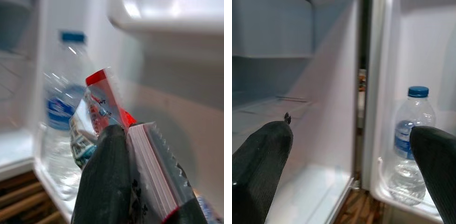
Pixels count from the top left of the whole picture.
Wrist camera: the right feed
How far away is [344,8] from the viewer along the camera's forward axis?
0.369 metres

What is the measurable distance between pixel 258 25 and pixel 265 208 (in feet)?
0.888

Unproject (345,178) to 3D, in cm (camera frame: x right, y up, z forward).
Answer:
(0.4, -16.4, 46.4)

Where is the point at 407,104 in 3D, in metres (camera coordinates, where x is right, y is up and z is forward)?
(0.110, 0.012, 0.337)

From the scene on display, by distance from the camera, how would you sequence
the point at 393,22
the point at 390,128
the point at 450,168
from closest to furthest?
the point at 450,168 → the point at 393,22 → the point at 390,128

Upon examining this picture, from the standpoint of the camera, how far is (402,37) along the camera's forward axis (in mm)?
355

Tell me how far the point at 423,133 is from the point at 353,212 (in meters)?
0.376

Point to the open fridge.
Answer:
(256,70)

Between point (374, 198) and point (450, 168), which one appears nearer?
point (450, 168)

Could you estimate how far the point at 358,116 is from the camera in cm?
42.2

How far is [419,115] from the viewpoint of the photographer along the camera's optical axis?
33.1 cm

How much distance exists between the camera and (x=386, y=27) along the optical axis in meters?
0.301

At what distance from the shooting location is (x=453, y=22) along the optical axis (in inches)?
12.44

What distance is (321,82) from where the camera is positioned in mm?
430

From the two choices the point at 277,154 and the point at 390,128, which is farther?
the point at 390,128

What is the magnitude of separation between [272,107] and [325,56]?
16.5cm

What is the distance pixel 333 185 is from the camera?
446mm

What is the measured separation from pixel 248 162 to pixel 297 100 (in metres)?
0.411
